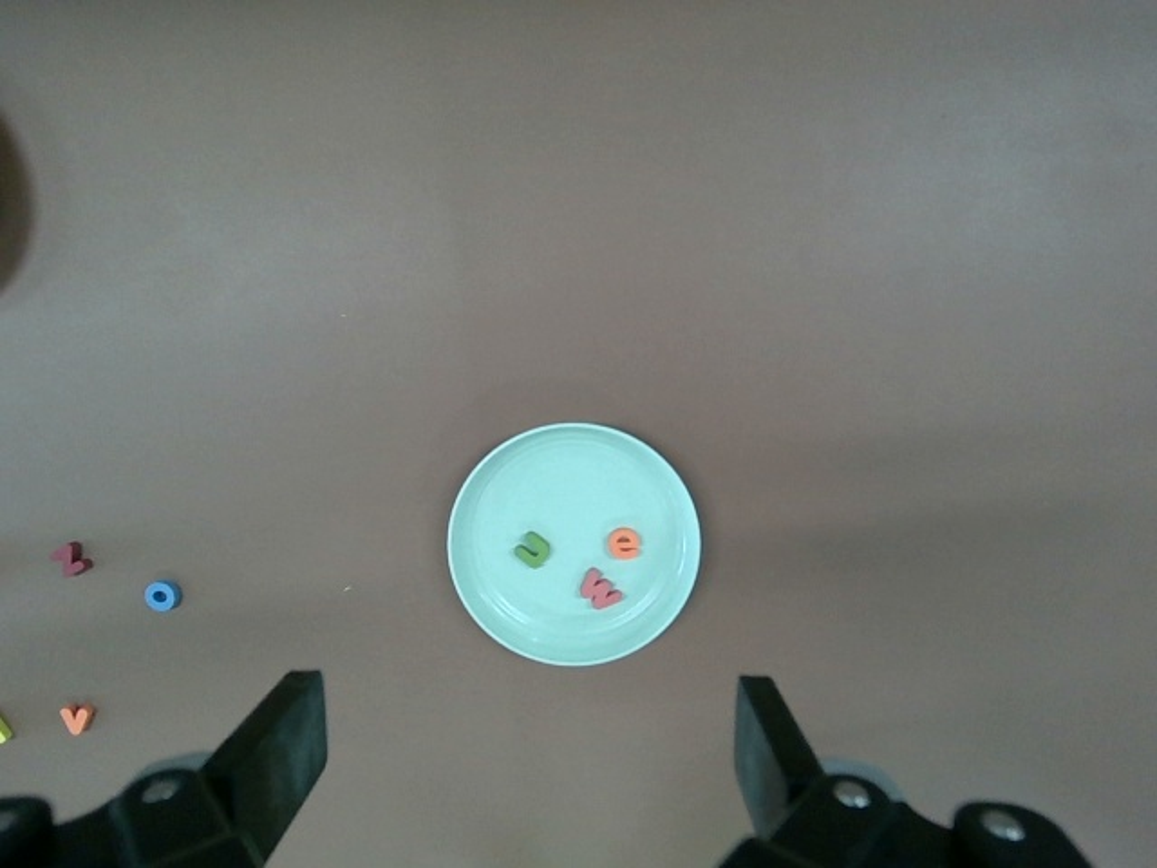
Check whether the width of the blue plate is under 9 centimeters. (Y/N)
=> N
